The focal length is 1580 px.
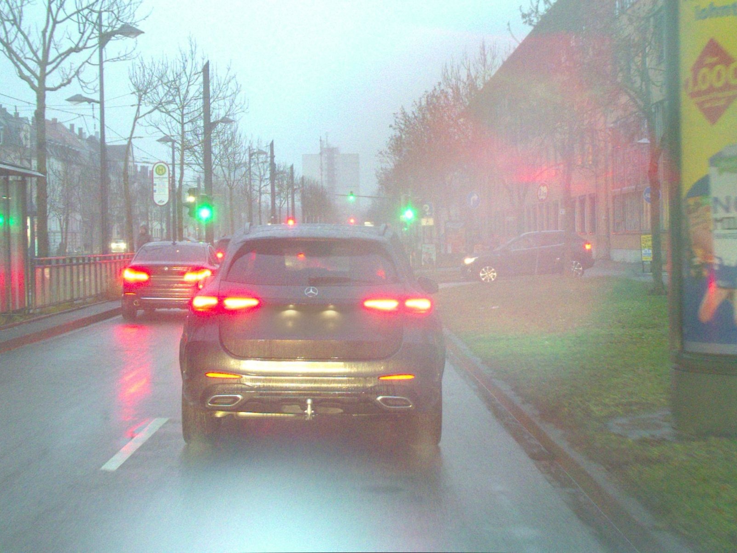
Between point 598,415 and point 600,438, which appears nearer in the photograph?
point 600,438

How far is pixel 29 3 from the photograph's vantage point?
3158 centimetres

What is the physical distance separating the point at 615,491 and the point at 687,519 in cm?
131

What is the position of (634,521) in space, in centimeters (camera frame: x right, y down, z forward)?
(136, 125, 810)

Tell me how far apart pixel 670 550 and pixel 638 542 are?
649 mm

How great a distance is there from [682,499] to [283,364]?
10.3 feet

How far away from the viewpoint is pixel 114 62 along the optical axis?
32.4m

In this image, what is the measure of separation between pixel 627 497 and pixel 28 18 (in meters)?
23.9

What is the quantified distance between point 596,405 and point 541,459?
248 cm

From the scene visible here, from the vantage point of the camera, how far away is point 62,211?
30.4 metres

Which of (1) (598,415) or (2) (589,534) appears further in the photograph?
(1) (598,415)

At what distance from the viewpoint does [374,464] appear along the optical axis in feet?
33.7

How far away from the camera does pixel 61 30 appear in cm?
3080

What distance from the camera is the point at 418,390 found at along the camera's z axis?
34.0ft

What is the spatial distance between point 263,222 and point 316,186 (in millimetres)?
417

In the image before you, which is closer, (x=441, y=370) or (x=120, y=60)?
(x=441, y=370)

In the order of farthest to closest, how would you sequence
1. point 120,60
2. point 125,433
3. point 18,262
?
1. point 120,60
2. point 18,262
3. point 125,433

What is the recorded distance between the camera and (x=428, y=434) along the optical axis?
10.3 metres

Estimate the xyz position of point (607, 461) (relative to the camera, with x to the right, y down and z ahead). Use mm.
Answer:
(1500, 1150, 9903)

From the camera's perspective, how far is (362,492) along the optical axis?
33.3ft

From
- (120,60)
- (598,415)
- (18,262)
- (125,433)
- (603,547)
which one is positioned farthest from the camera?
(120,60)

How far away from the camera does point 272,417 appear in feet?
33.7

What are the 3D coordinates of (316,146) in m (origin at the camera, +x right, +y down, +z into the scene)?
(-0.34, -0.84, 10.31)
